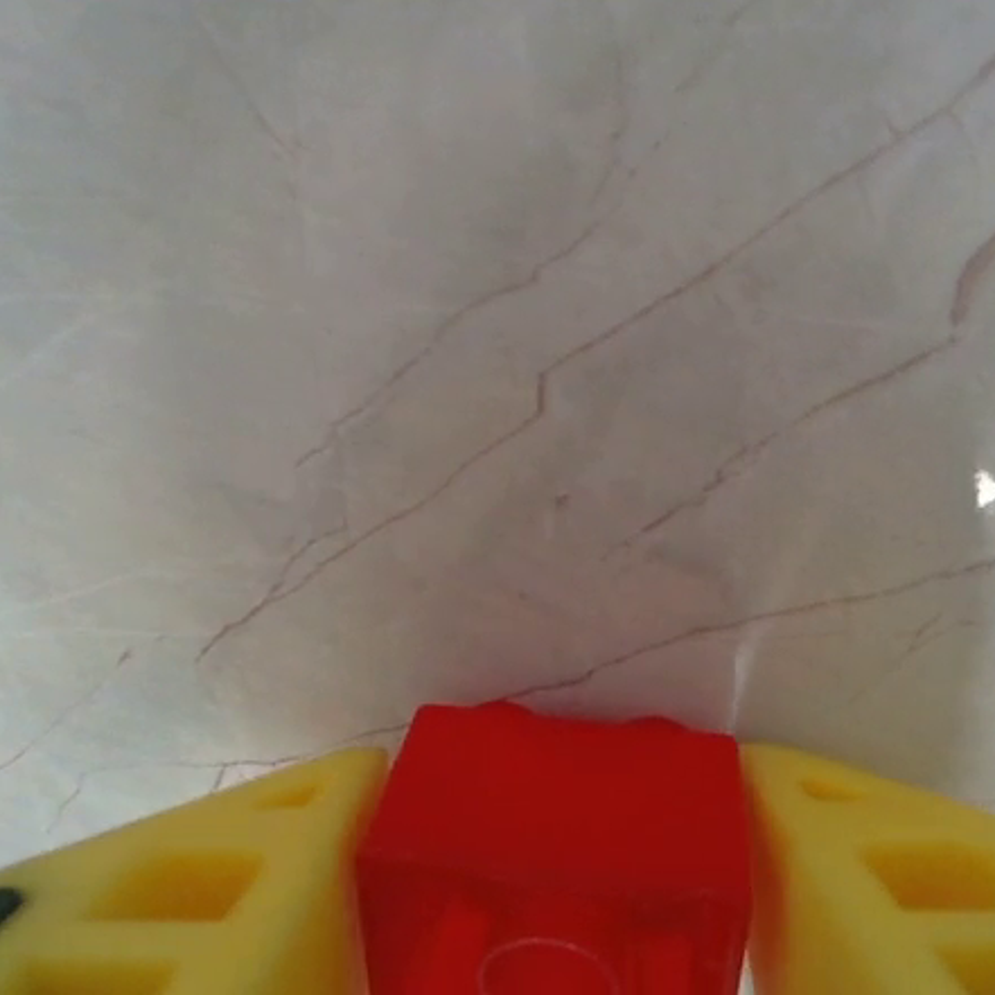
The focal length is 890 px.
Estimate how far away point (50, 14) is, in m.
0.072
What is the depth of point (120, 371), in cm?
8.4
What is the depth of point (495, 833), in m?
0.073
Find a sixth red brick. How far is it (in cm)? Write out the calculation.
Position in the image: (556, 838)
Edge pixels: (359, 848), (752, 848)
Size in the image = 752 − 359 = 393 px
Real size ≈ 3.3 cm
Distance = focal length × real size ÷ size in the image = 890 × 3.3 ÷ 393 = 7.5 cm
